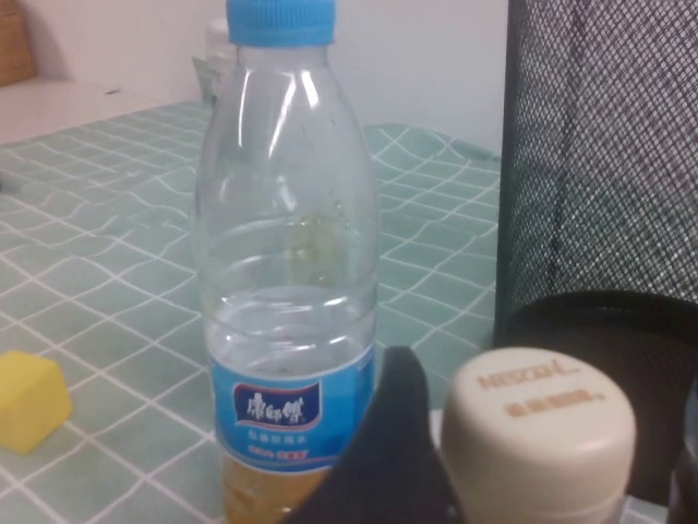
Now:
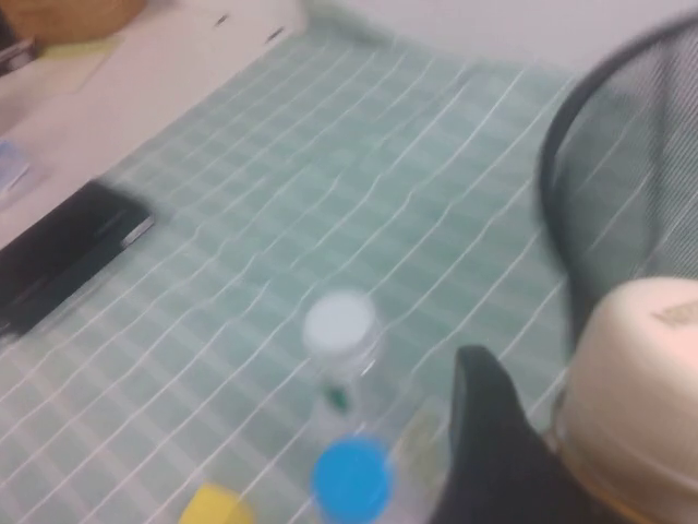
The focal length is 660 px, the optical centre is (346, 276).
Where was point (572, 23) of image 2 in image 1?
[458, 82]
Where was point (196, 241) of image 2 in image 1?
[46, 205]
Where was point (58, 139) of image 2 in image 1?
out of view
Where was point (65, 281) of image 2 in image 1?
out of view
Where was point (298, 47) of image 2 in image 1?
[189, 107]
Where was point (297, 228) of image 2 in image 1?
[170, 205]
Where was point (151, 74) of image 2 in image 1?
[24, 105]
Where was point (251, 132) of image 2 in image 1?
[129, 146]
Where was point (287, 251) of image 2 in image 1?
[156, 217]
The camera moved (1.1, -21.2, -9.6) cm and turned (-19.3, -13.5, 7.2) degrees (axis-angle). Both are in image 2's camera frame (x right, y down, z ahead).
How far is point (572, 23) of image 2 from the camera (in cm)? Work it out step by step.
In image 1: (458, 82)
Lens distortion: small
With the camera's turn undone = (458, 82) rotated by (19.3, 13.5, -7.2) degrees = (619, -256)
Disparity in y = -256 − 23 = -279 px
Pixels from centre = -256 − 276 = -532 px
Depth = (focal length × move down − pixels from centre × move ahead) ÷ disparity = (660 × (-21.2) − (-532) × (-9.6)) ÷ (-279) = (-13992 − 5107.2) ÷ (-279) = -19099.2 ÷ (-279) = 68.5 cm
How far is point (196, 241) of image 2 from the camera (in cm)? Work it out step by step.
In image 1: (46, 205)
Lens distortion: small
With the camera's turn undone = (46, 205) rotated by (19.3, 13.5, -7.2) degrees = (182, 8)
Disparity in y = 8 − 241 = -233 px
Pixels from centre = 8 − 276 = -268 px
Depth = (focal length × move down − pixels from centre × move ahead) ÷ disparity = (660 × (-21.2) − (-268) × (-9.6)) ÷ (-233) = (-13992 − 2572.8) ÷ (-233) = -16564.8 ÷ (-233) = 71.1 cm
